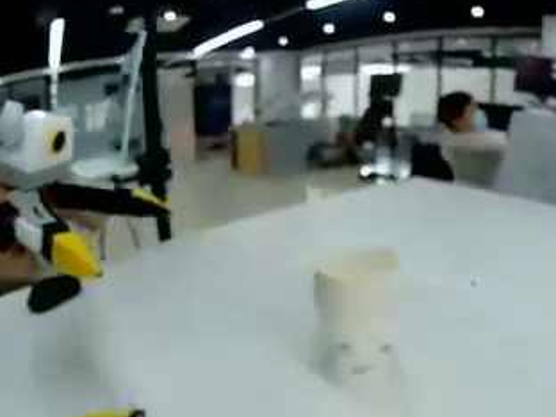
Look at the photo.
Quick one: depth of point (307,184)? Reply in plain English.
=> The depth of point (307,184) is 495.5 cm.
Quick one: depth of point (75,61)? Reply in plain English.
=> The depth of point (75,61) is 570.9 cm.
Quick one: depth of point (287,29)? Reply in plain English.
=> The depth of point (287,29) is 580.2 cm.
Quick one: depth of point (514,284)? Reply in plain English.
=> The depth of point (514,284) is 43.9 cm.
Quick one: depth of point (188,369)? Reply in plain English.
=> The depth of point (188,369) is 34.0 cm.
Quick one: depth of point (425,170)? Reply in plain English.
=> The depth of point (425,170) is 440.9 cm.
